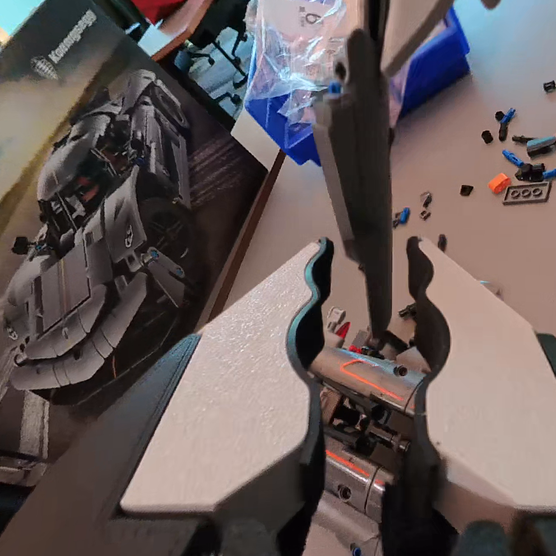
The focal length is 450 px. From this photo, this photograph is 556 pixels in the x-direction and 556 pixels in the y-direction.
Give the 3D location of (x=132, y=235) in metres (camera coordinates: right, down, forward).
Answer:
(-0.134, -0.041, 0.481)

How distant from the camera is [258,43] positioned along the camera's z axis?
0.48 metres

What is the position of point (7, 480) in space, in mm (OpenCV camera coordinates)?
(-231, 181, 454)

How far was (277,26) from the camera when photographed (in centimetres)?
50.3

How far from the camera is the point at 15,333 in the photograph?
1.366 feet

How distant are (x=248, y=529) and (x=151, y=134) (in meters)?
0.49

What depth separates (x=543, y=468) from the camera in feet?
0.20

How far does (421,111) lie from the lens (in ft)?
1.43

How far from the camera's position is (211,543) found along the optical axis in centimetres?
6.5

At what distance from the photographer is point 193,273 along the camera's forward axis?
52.2 centimetres

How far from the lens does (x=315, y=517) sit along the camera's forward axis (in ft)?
0.72

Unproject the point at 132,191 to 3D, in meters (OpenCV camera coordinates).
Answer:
(-0.134, -0.084, 0.483)

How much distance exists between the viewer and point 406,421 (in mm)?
202
